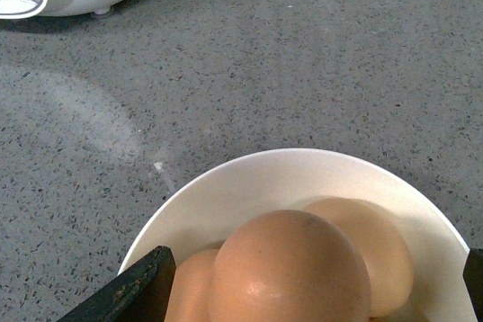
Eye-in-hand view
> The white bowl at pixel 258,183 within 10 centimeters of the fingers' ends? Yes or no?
yes
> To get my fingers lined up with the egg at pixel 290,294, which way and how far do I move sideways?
About 0.6 centimeters to the left.
